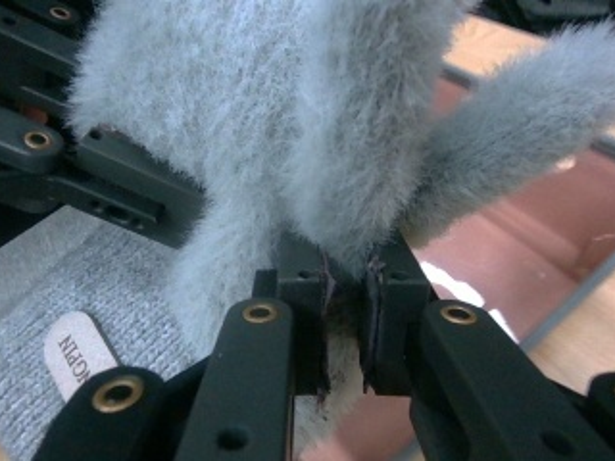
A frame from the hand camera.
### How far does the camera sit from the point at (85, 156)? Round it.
Approximately 10 cm

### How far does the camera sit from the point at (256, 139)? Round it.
Approximately 9 cm

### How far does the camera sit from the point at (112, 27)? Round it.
Approximately 10 cm

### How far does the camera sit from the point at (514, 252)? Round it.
Approximately 29 cm

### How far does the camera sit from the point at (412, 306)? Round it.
Approximately 7 cm

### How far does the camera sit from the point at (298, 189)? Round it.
Approximately 8 cm

